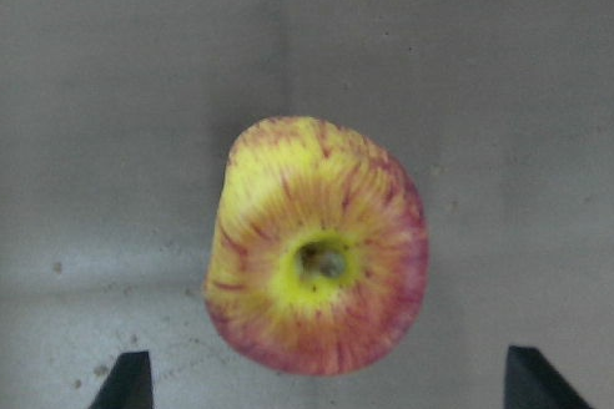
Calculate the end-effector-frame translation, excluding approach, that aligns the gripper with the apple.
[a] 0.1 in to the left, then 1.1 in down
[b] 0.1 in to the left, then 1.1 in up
b
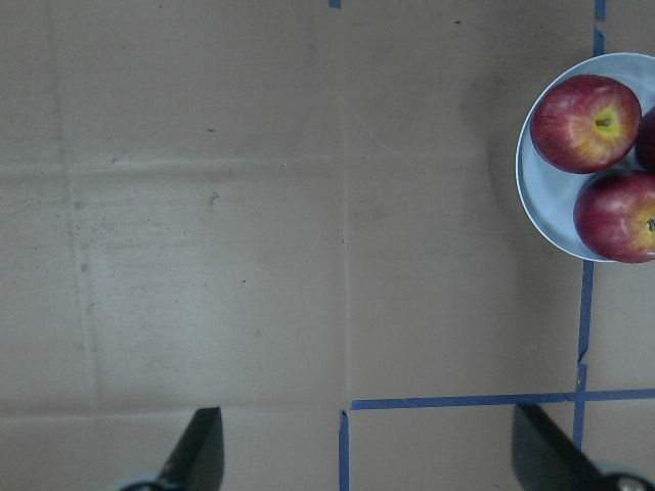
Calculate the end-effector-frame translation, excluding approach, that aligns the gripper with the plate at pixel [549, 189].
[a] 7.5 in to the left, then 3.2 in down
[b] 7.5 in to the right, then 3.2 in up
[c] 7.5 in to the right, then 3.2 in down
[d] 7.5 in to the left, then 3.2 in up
b
